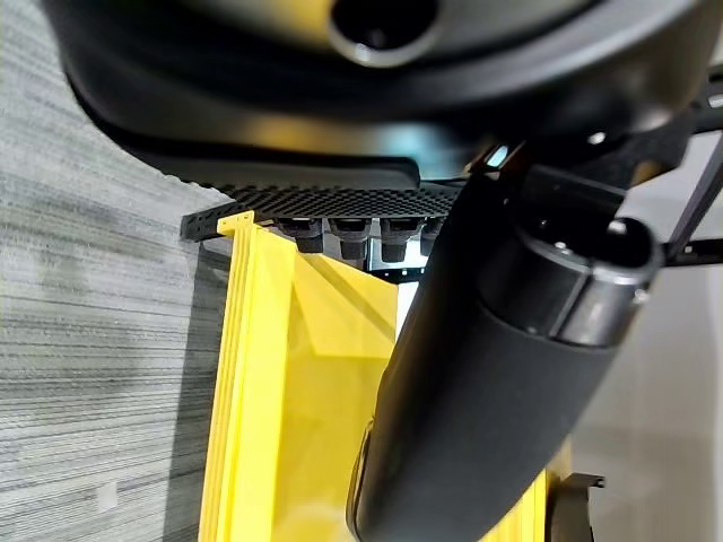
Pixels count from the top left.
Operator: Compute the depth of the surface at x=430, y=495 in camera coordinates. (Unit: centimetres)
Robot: I'd say 7.5 centimetres.
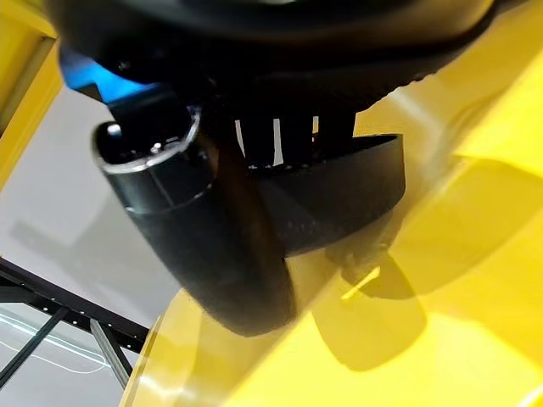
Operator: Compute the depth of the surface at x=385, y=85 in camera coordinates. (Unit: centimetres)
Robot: I'd say 6.2 centimetres.
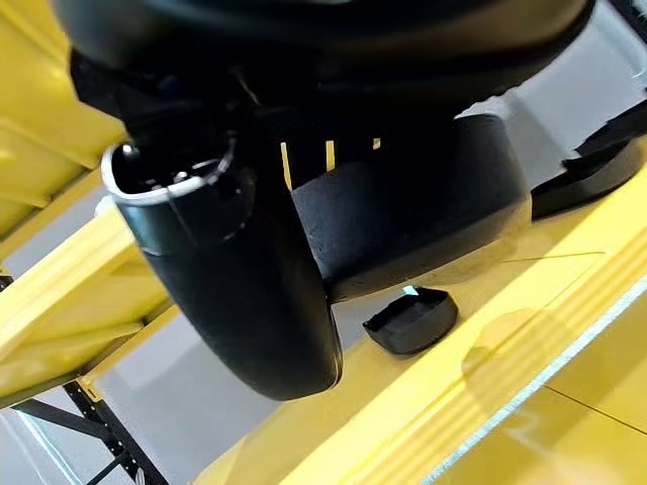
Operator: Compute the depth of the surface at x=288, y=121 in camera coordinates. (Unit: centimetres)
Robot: I'd say 5.8 centimetres.
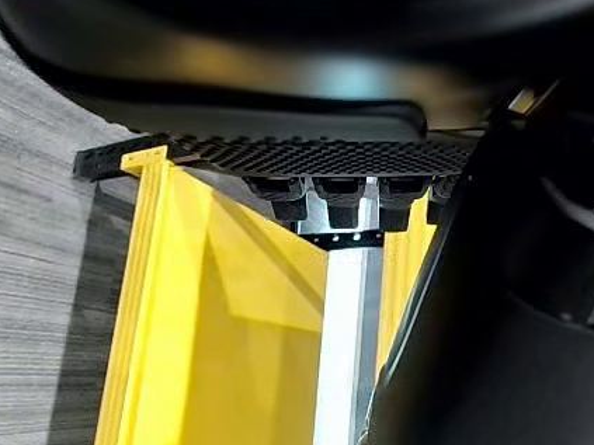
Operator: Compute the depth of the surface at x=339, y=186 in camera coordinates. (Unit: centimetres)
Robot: I'd say 15.1 centimetres.
